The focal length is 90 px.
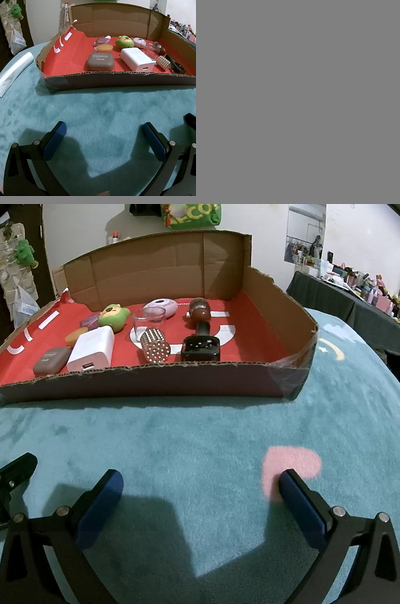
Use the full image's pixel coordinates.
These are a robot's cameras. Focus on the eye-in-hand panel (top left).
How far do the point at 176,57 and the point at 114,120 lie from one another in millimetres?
290

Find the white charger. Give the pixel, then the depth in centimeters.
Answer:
[137, 59], 14.1 centimeters

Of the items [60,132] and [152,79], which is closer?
[60,132]

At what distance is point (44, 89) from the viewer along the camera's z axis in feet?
0.480

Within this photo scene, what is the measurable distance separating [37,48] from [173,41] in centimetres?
52.9

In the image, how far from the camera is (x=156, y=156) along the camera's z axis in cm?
6.2

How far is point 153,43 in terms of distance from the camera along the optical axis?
0.222 meters

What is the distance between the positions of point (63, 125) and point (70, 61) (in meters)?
0.120

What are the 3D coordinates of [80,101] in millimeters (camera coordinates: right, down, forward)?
(-24, 5, 129)

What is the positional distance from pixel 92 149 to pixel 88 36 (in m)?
0.338

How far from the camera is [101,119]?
0.113 meters

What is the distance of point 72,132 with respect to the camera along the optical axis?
10.3cm

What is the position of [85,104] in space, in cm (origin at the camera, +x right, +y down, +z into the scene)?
(-1.7, 0.9, 12.6)

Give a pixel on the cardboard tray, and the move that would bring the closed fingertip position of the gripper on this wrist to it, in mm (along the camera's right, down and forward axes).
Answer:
(120,82), offset (22, -54, -7)

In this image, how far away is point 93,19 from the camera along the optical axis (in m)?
0.230

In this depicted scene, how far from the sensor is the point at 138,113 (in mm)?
115

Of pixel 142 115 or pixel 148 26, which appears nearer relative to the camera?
pixel 142 115

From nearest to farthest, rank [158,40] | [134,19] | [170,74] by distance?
[170,74], [134,19], [158,40]

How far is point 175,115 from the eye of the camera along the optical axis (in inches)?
4.16
